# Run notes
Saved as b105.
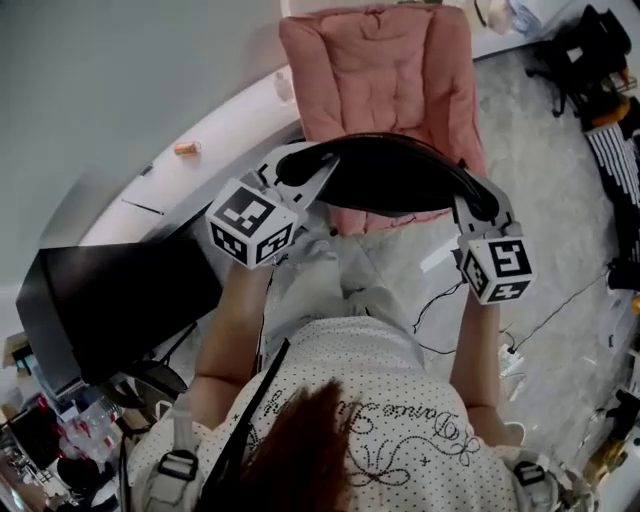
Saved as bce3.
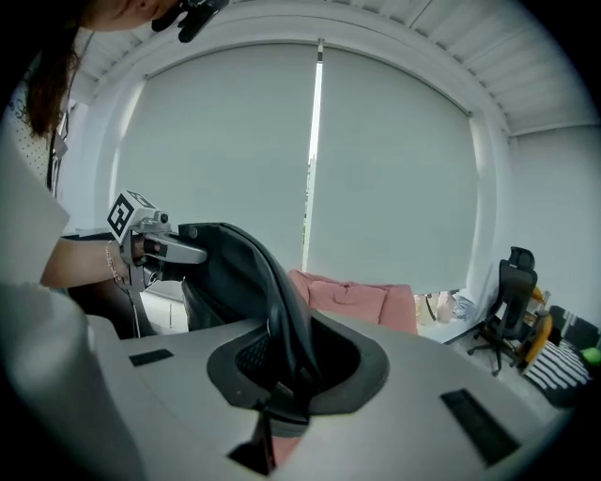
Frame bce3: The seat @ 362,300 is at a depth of 0.60 m.
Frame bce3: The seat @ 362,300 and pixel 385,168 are 0.76 m apart.
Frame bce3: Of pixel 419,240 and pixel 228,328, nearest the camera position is pixel 228,328.
